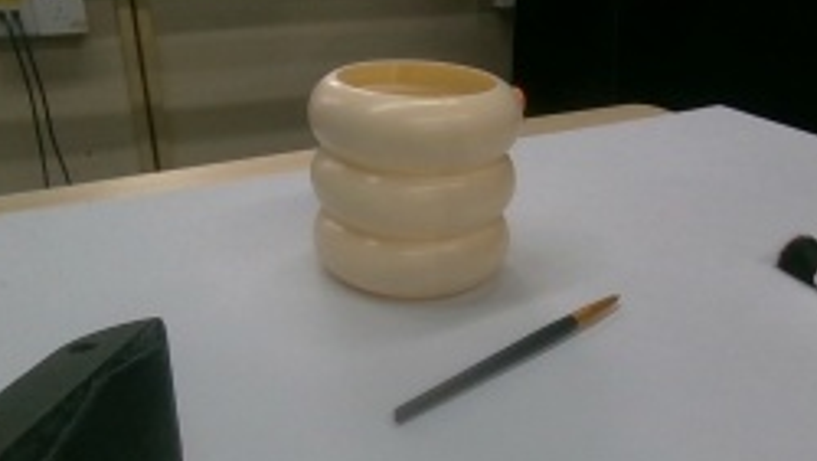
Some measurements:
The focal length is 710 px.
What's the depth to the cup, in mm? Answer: 319 millimetres or so.
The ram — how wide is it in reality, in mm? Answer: I can't tell, because I don't see any ram.
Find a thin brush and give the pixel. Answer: x=504, y=358
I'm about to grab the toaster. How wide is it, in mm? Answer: This image doesn't seem to have a toaster in it.
